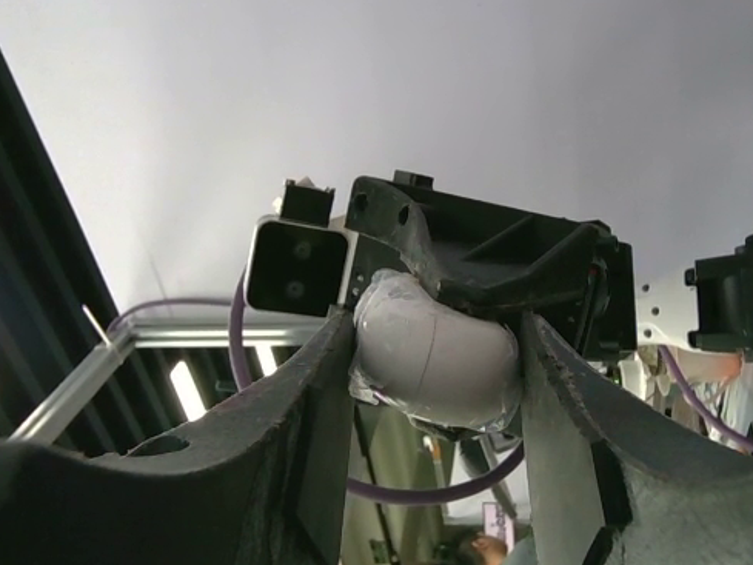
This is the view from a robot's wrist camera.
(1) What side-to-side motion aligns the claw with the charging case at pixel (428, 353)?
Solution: 3 mm to the left
